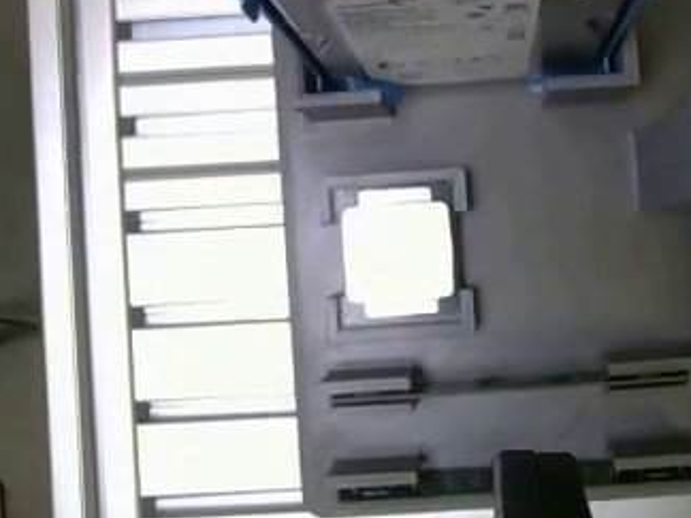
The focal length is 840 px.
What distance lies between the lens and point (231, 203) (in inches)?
14.19

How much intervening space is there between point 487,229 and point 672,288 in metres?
0.078

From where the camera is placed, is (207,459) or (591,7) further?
(207,459)

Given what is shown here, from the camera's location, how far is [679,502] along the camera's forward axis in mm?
331

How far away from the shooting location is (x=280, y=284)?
0.357 m

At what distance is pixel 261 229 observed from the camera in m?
0.358

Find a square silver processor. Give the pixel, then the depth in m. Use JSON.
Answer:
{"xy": [397, 250], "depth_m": 0.327}

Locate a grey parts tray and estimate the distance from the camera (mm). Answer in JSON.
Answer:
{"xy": [538, 233], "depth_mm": 330}

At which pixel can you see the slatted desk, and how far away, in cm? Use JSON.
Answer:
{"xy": [197, 403], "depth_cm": 36.7}

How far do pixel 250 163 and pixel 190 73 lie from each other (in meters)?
0.046

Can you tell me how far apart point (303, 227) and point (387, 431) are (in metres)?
0.089

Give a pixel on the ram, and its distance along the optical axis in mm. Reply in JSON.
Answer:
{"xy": [508, 386], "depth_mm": 330}

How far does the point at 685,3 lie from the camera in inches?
12.58

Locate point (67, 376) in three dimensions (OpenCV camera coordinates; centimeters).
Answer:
(-11.4, 4.9, 37.3)

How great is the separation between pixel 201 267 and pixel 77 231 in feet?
0.184

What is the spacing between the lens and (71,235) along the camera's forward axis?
0.372 meters

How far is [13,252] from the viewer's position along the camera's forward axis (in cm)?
127.6

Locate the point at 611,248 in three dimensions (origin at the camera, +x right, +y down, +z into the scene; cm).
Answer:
(10.6, -0.4, 32.5)

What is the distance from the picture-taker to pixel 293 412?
0.358 meters

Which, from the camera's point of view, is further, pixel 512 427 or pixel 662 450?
pixel 512 427

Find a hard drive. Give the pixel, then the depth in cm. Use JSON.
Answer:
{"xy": [442, 1], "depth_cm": 22.3}

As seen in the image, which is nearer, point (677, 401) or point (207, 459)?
point (677, 401)
